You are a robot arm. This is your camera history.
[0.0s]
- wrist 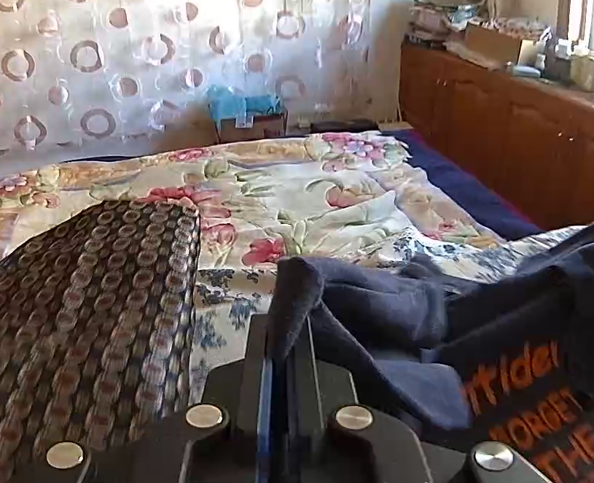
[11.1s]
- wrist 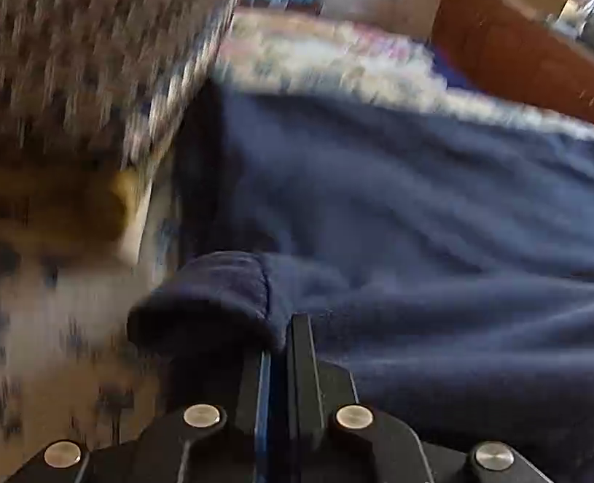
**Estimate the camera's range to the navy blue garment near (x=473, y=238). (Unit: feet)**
Around 0.8 feet.

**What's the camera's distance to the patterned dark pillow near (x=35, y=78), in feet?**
Around 0.5 feet.

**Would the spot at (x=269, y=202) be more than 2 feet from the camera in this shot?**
No.

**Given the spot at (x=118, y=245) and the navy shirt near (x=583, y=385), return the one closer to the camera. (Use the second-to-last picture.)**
The navy shirt near (x=583, y=385).

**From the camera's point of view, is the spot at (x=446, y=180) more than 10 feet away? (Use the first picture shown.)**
No.

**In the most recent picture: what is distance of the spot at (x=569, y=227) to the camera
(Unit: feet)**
Around 1.0 feet.

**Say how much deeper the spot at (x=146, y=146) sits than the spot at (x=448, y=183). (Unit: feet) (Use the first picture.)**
Around 2.3 feet.

